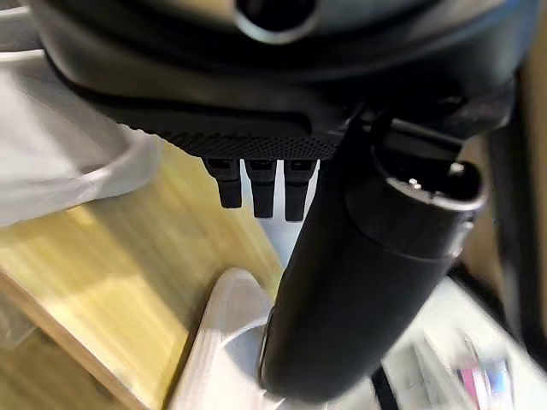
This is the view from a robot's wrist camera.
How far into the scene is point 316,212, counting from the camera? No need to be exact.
roughly 6 cm
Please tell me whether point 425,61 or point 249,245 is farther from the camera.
point 249,245
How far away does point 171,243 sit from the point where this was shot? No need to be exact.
roughly 25 cm
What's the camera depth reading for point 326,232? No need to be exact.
roughly 6 cm
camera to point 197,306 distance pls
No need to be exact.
roughly 25 cm
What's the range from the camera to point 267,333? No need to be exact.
roughly 10 cm
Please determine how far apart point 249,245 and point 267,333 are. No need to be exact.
roughly 30 cm
